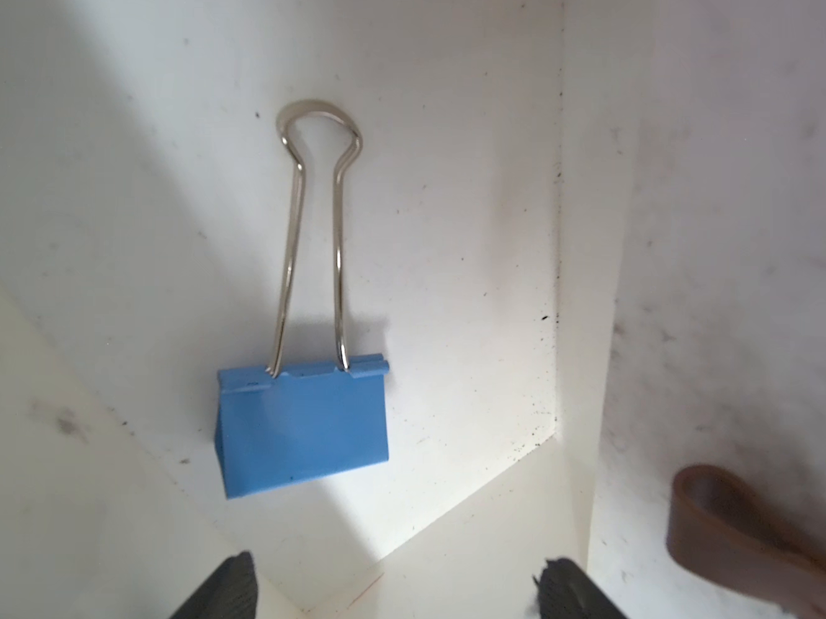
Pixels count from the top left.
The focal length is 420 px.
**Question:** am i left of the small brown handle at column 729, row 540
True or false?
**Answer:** true

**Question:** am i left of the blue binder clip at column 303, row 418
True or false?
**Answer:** false

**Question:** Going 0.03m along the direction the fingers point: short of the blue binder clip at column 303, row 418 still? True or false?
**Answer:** true

